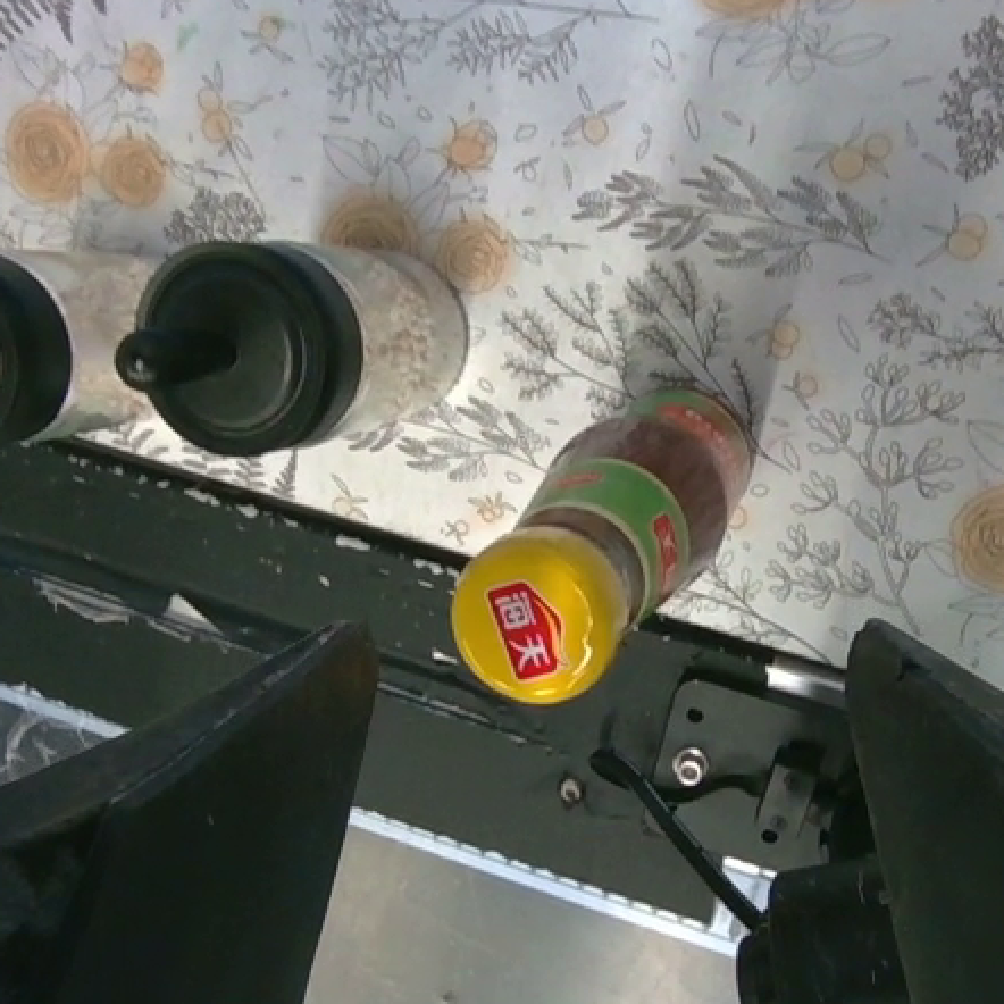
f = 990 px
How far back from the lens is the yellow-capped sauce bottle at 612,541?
~20.3 cm

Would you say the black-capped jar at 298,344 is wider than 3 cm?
Yes

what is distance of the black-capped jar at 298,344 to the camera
~27.3 cm

